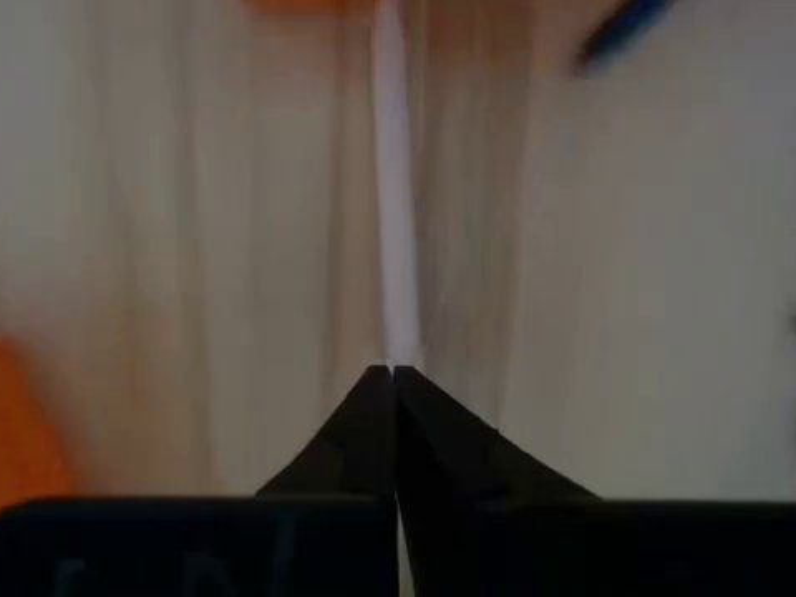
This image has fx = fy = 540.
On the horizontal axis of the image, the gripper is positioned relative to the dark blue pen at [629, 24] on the left.
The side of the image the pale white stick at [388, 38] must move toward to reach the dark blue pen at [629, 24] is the right.
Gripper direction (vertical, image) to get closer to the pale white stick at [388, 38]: up.
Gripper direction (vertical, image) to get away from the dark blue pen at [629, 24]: down.
